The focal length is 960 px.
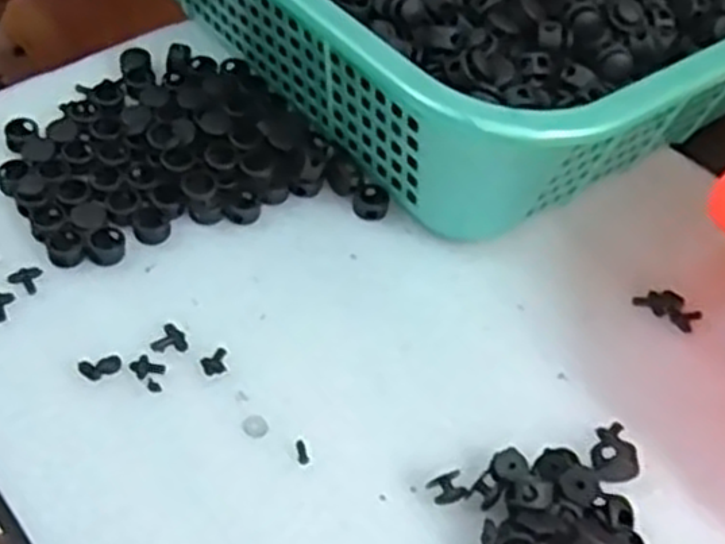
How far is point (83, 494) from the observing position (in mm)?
359

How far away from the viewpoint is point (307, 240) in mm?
452

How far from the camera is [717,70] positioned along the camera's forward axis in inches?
16.33

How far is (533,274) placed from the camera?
1.512ft

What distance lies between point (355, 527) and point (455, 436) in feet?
0.189

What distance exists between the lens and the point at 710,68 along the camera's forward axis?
16.31 inches

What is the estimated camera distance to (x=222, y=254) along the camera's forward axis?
0.441 meters

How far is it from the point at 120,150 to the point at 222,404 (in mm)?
147

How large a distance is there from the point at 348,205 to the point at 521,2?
127 millimetres

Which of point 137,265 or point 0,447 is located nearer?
point 0,447

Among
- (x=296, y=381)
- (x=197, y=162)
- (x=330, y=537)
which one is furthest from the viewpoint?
(x=197, y=162)

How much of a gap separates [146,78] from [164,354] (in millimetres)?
175

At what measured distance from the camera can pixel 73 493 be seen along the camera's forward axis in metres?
0.358

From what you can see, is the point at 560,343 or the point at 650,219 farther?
the point at 650,219

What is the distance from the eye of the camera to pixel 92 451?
0.370 m

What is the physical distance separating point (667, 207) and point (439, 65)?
0.158 m

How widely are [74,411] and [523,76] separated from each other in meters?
0.236

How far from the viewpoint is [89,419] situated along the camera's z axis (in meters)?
0.378

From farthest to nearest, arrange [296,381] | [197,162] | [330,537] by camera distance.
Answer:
[197,162] > [296,381] > [330,537]

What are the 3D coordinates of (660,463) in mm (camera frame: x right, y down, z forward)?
(116, 75, 400)

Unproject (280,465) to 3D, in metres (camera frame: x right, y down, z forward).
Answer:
(-0.032, 0.074, 0.377)

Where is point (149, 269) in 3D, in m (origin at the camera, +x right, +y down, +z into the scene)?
(-0.097, -0.001, 0.430)
